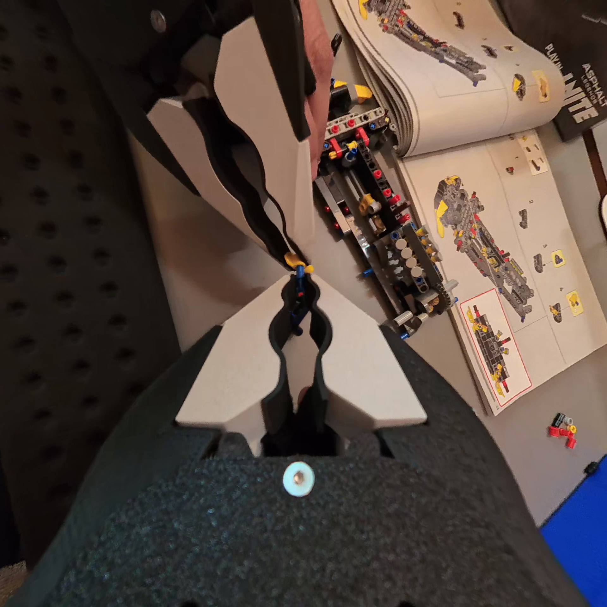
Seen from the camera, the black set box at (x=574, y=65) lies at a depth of 27.0 cm.
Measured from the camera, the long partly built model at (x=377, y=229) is 22.3 cm away.
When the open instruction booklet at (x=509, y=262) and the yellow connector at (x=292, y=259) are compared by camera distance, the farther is the open instruction booklet.
